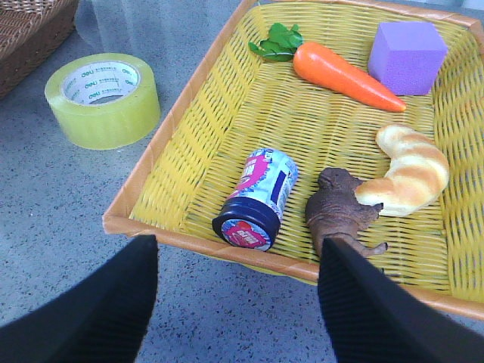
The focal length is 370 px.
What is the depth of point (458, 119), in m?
0.38
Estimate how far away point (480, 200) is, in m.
0.30
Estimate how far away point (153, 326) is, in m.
0.28
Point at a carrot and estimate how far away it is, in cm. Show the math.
Position in the image: (316, 63)
Endpoints: (269, 35), (404, 108)
Apparent size = sqrt((404 - 269)**2 + (108 - 35)**2) = 153 px
True size ~ 18.2 cm
Distance from the camera = focal length * true size / apparent size = 370 * 18.2 / 153 = 44.0 cm
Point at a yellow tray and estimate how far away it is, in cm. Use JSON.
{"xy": [243, 103], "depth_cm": 42.7}
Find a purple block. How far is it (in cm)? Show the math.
Position in the image: (409, 51)
Endpoints: (370, 58), (444, 58)
Apparent size = 444 - 370 = 74 px
True size ~ 8.0 cm
Distance from the camera = focal length * true size / apparent size = 370 * 8.0 / 74 = 40.0 cm
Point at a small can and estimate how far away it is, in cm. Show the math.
Position in the image: (247, 222)
Endpoints: (236, 187), (282, 210)
Apparent size = sqrt((282 - 236)**2 + (210 - 187)**2) = 51 px
True size ~ 4.0 cm
Distance from the camera = focal length * true size / apparent size = 370 * 4.0 / 51 = 29.0 cm
